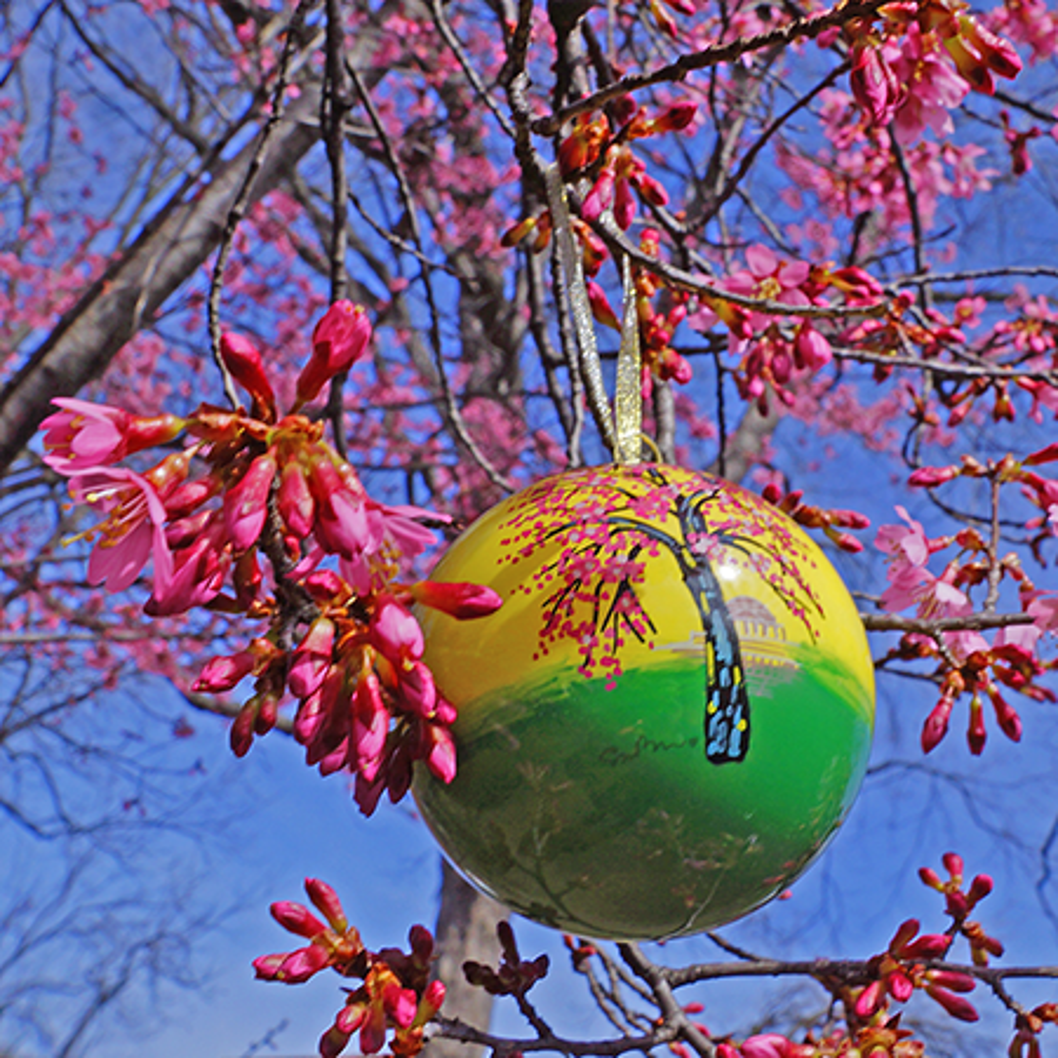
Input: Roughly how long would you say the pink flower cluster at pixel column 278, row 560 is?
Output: Approx. 9 centimetres.
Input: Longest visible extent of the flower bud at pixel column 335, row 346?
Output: Approx. 2 centimetres.
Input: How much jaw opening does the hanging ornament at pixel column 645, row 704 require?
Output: Approx. 8 centimetres.
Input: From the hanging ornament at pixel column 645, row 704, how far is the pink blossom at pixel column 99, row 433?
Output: Approx. 10 centimetres.
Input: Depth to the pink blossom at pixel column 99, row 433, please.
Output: Approx. 22 centimetres.
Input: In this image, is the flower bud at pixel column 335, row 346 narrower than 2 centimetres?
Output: Yep.
